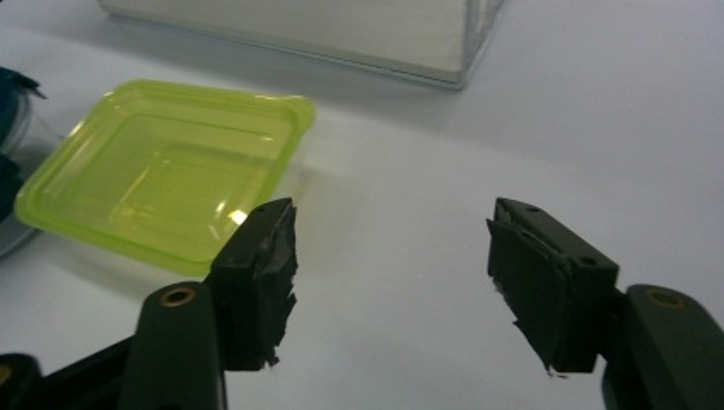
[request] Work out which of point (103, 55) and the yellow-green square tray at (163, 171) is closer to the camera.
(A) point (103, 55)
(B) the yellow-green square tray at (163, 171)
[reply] (B) the yellow-green square tray at (163, 171)
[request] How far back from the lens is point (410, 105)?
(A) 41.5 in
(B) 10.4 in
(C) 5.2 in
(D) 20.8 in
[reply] (B) 10.4 in
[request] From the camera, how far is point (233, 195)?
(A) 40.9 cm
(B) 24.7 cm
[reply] (B) 24.7 cm
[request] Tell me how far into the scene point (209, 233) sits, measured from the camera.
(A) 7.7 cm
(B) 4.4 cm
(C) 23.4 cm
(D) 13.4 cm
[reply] (C) 23.4 cm
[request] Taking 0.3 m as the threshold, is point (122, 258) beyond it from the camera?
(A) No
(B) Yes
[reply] (A) No
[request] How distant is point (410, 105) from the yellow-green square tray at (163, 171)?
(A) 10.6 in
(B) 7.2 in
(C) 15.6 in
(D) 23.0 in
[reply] (B) 7.2 in
